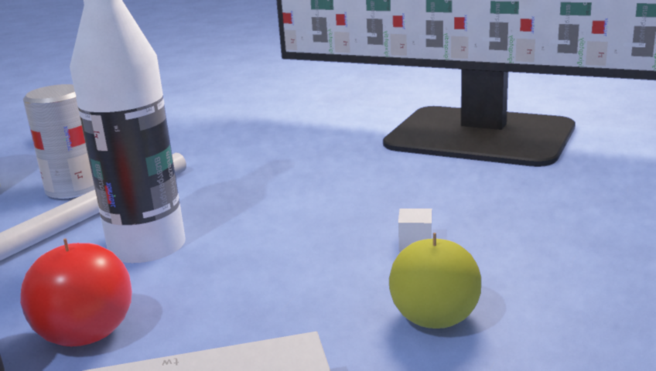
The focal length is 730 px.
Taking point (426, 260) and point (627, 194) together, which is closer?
point (426, 260)

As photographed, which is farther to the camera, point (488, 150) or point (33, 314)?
point (488, 150)

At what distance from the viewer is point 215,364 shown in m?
0.475

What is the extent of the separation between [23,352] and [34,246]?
0.636 feet

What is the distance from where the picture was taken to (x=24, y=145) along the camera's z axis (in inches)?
40.87

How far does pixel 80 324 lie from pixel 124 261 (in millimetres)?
161

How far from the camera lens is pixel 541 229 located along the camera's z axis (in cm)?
70.5

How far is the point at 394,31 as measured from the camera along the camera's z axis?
3.108 feet

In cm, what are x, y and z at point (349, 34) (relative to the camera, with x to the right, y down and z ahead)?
(2.8, -20.2, 97.8)

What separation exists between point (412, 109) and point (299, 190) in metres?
0.318

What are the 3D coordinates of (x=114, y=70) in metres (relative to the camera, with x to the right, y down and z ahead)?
(-0.182, -0.098, 0.623)

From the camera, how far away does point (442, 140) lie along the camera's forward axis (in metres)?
0.922

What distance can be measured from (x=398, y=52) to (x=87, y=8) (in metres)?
0.446

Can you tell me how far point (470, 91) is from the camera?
3.093 feet

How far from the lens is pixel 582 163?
850mm

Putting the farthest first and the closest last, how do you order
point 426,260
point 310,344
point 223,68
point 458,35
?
point 223,68 → point 458,35 → point 426,260 → point 310,344

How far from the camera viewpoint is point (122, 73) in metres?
0.626

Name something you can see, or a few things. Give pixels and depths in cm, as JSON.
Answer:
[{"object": "block", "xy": [414, 226], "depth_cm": 67.0}, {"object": "can", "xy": [59, 141], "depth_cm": 81.4}, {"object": "monitor", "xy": [481, 59], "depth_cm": 91.0}]
